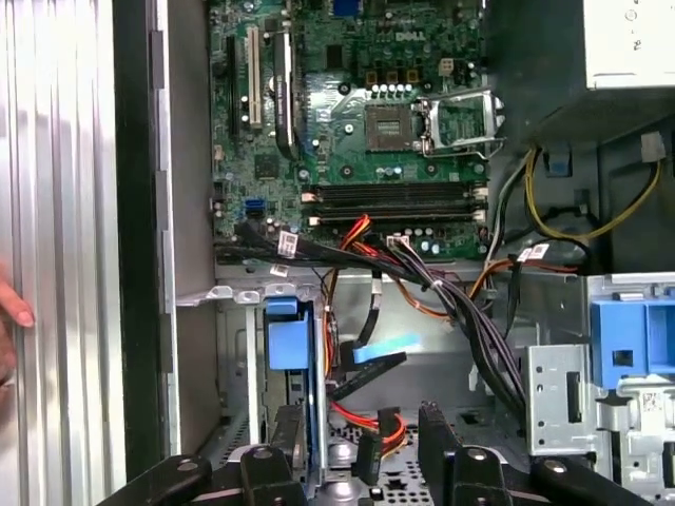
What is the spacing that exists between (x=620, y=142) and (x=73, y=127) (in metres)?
0.488

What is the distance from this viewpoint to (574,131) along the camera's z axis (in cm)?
31.2

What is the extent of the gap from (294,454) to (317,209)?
0.851 feet

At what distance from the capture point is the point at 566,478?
0.328 ft

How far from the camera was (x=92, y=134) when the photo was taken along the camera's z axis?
38.9cm

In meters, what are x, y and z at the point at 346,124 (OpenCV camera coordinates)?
(0.010, -0.117, 0.371)

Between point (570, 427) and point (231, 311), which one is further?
point (231, 311)

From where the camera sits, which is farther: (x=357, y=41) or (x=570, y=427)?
(x=357, y=41)

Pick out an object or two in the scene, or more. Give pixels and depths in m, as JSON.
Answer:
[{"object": "small dark plug", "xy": [368, 456], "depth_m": 0.210}]

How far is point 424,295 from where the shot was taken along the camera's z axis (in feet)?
1.258

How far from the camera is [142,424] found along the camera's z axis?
0.705 ft

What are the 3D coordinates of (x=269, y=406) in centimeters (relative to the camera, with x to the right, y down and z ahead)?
(-3.7, 8.5, 23.7)

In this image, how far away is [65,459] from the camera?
15.29 inches

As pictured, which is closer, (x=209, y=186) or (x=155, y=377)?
(x=155, y=377)

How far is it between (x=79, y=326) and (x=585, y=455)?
41.4 centimetres

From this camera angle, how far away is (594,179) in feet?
1.247

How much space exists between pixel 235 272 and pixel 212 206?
6.4 centimetres

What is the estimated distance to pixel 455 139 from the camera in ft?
1.214
